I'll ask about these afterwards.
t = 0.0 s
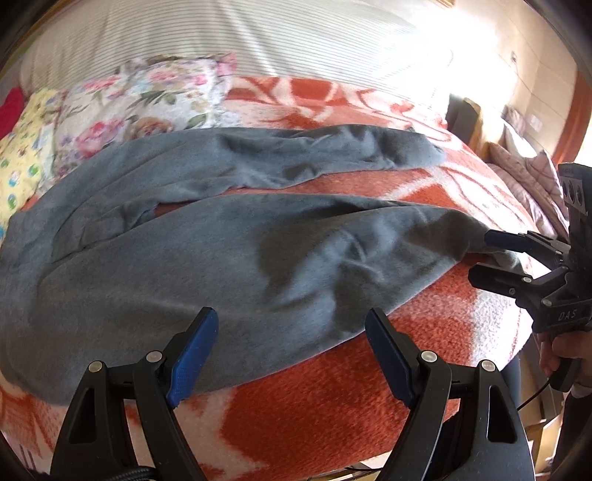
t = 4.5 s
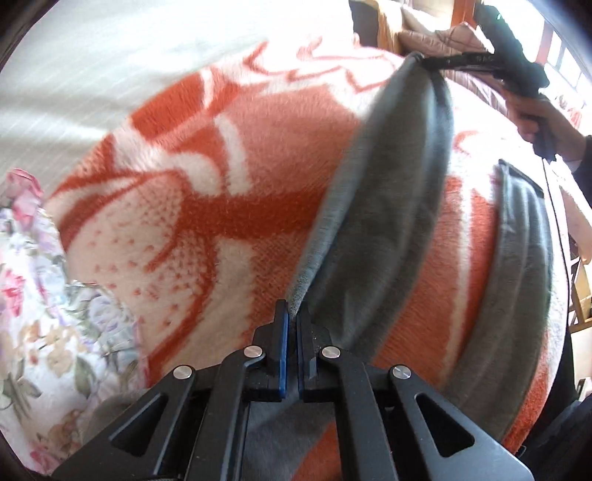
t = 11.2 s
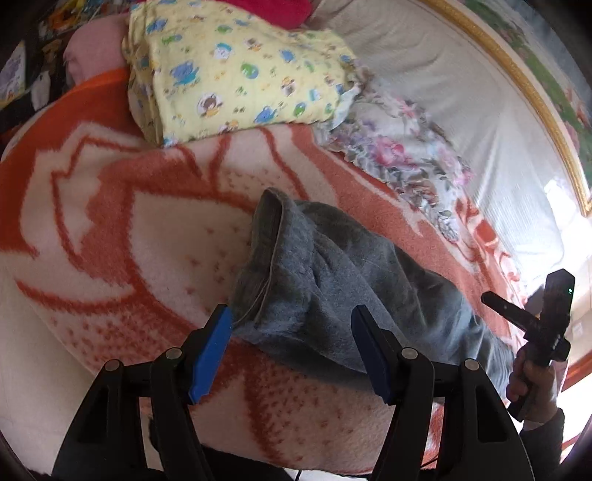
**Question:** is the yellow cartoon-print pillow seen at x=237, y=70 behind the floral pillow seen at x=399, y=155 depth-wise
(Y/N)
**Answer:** N

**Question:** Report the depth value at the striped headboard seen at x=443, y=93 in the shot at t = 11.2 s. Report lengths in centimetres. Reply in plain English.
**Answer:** I'd say 39.2 cm.

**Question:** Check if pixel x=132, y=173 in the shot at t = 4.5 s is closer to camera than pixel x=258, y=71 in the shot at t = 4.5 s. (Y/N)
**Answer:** Y

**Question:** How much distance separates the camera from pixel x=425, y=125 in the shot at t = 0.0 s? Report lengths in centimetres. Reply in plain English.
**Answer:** The depth is 55.4 cm.

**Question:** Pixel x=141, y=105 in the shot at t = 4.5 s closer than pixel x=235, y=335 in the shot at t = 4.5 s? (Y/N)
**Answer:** N

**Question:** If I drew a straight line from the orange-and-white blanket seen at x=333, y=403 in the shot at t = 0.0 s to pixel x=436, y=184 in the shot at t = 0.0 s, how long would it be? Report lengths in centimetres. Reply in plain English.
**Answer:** About 39.3 cm, straight-line.

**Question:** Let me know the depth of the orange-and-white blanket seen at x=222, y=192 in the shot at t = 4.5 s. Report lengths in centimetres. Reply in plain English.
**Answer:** That's 19.9 cm.

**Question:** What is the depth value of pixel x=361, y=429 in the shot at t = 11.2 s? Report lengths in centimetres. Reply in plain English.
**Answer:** That's 17.2 cm.

